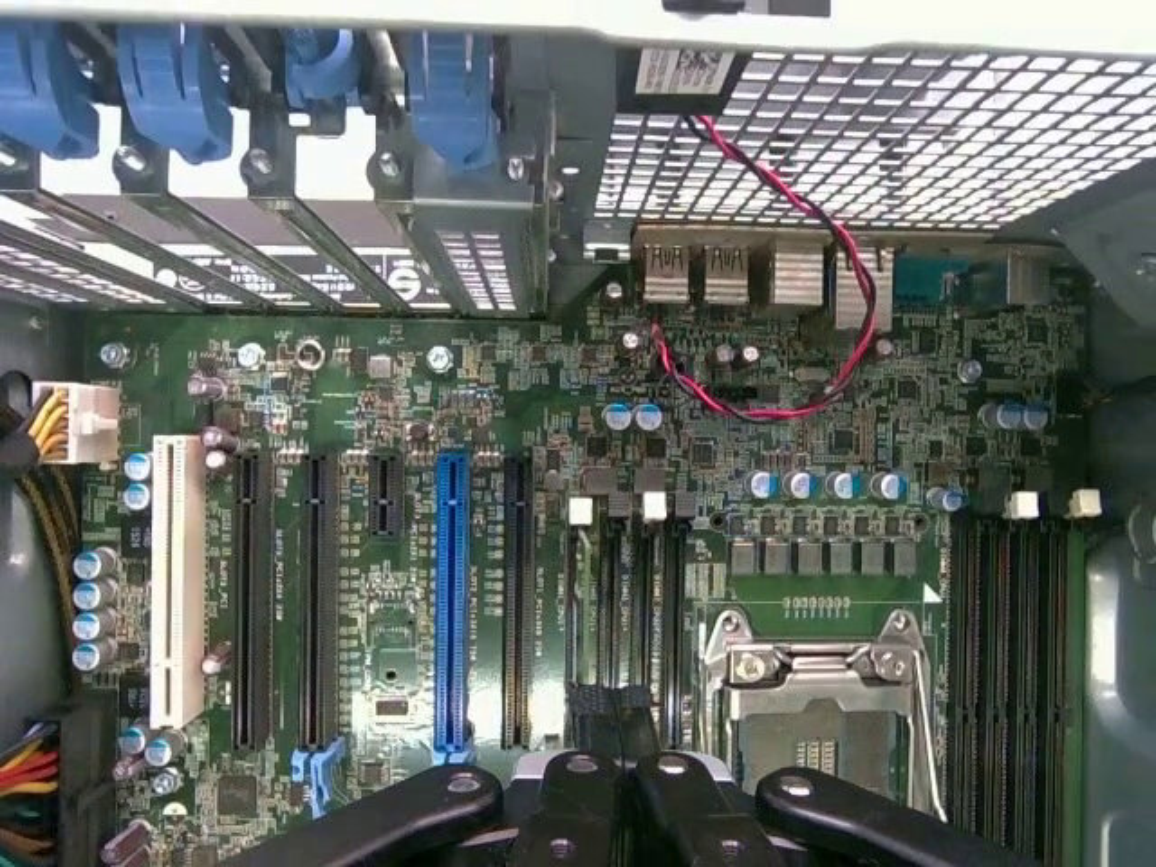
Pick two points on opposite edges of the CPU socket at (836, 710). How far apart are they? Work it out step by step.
Real size ≈ 7.1 cm
Endpoints: (714, 712), (933, 710)
Apparent size = √((933 − 714)² + (712 − 710)²) = 219 px
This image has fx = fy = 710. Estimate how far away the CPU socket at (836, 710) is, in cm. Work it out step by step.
Distance from the camera = focal length × real size / apparent size = 710 × 7.1 / 219 = 23.0 cm
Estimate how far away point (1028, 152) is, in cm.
14.2
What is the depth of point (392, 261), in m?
0.162
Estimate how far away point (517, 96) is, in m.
0.115
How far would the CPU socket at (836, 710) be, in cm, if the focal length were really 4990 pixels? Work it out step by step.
Distance from the camera = focal length × real size / apparent size = 4990 × 7.1 / 219 = 161.8 cm
